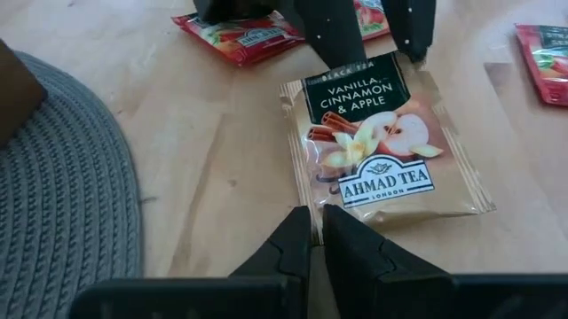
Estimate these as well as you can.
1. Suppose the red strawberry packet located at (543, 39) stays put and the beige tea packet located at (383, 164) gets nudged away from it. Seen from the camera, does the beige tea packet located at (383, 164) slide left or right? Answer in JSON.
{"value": "left"}
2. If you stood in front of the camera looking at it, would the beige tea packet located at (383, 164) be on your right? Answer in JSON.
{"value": "no"}
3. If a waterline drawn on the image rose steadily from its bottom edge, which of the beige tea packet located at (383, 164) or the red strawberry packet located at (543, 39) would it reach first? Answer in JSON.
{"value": "the beige tea packet"}
